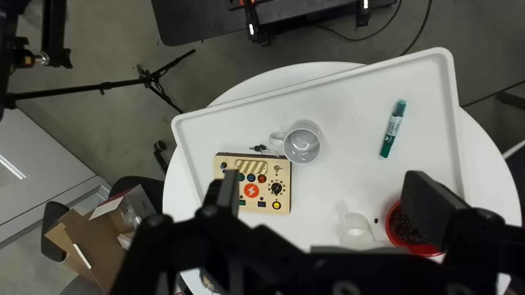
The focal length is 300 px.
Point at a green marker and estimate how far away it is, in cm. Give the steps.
Pixel: (393, 129)
Endpoints: (382, 156), (403, 100)
Apparent size = sqrt((403 - 382)**2 + (156 - 100)**2) = 60 px
Real size ~ 13.5 cm
Distance = focal length * real size / apparent size = 300 * 13.5 / 60 = 67.5 cm
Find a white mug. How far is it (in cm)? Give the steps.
Pixel: (303, 141)
Endpoints: (283, 151), (320, 133)
Apparent size = sqrt((320 - 283)**2 + (151 - 133)**2) = 41 px
Real size ~ 9.2 cm
Distance = focal length * real size / apparent size = 300 * 9.2 / 41 = 67.3 cm
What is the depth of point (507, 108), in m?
1.328
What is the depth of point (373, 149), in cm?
71.2
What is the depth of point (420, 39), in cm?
133.7
